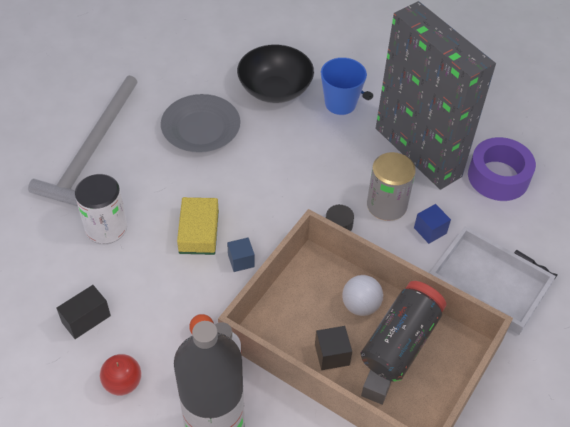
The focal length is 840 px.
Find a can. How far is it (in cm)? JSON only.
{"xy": [390, 186], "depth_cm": 144.0}
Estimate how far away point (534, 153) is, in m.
1.629
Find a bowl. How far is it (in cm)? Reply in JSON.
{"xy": [275, 72], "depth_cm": 174.0}
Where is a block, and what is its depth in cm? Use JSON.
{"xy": [375, 388], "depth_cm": 128.2}
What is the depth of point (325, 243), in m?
1.466
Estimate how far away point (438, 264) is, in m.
1.437
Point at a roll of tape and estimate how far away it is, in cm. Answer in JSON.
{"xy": [506, 156], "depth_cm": 159.5}
